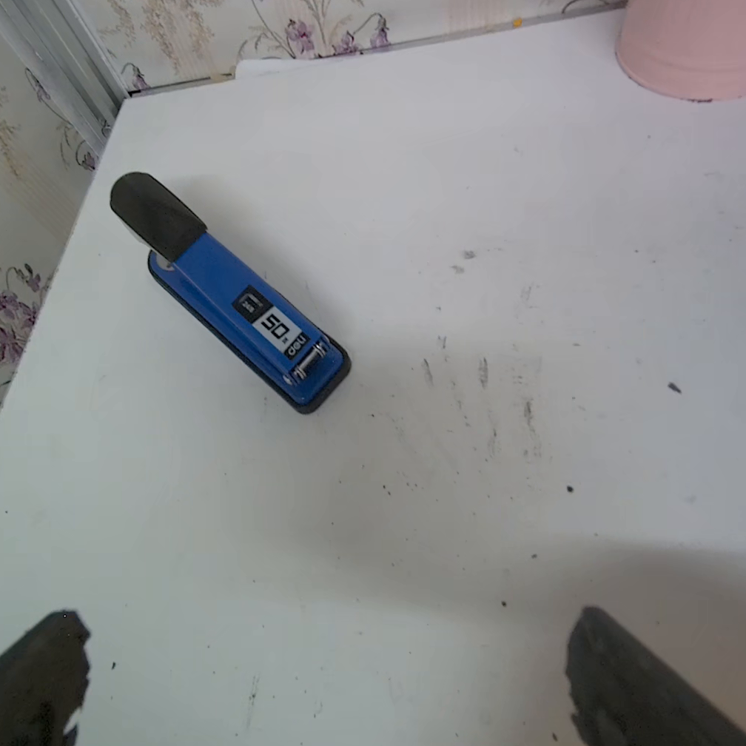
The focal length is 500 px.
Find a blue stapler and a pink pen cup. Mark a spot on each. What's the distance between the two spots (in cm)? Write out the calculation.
Blue stapler: pixel (232, 299), depth ≈ 23.1 cm
Pink pen cup: pixel (716, 7), depth ≈ 22.7 cm
Offset in the image plane ≈ 25.5 cm
Depth offset = 23.1 - 22.7 = 0.4 cm
Straight-line distance = √(offset in the image plane² + depth offset²) = √(25.5² + 0.4²) = 25.5 cm
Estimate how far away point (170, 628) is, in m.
0.216
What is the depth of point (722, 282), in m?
0.220
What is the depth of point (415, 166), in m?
0.299
